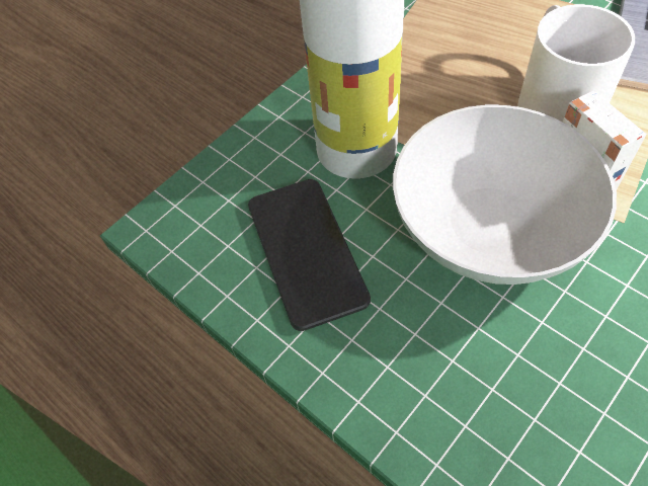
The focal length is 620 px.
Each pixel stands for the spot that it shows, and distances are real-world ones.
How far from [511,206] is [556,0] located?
341 mm

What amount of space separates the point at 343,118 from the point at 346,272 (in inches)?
5.71

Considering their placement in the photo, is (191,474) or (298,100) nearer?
(298,100)

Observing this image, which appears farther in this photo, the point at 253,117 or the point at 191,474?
the point at 191,474

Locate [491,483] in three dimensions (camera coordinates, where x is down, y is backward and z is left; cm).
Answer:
(18.8, -48.3, -13.1)

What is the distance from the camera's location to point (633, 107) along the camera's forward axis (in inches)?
26.90

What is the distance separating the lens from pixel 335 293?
0.574 meters

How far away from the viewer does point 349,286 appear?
57.7 cm

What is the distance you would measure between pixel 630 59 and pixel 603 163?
219 mm

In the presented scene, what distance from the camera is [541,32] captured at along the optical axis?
0.633 m

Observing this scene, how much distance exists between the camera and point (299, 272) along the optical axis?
58.8 centimetres

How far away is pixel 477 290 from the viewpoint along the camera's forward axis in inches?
22.64

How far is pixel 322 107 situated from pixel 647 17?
44.3 cm

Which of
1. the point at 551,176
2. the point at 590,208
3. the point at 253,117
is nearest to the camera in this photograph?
the point at 590,208

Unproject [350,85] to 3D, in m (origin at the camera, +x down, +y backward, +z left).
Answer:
(-0.139, -0.546, -0.024)

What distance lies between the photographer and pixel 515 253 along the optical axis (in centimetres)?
58.7

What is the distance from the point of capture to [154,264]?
24.18 inches

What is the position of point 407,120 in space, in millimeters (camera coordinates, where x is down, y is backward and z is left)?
(-137, -695, -94)

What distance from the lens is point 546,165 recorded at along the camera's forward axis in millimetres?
618

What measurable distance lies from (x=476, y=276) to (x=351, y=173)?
0.190 meters

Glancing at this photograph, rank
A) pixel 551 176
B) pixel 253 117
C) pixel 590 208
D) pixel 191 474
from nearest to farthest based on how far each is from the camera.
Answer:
pixel 590 208, pixel 551 176, pixel 253 117, pixel 191 474

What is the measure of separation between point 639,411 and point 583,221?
17.3 cm
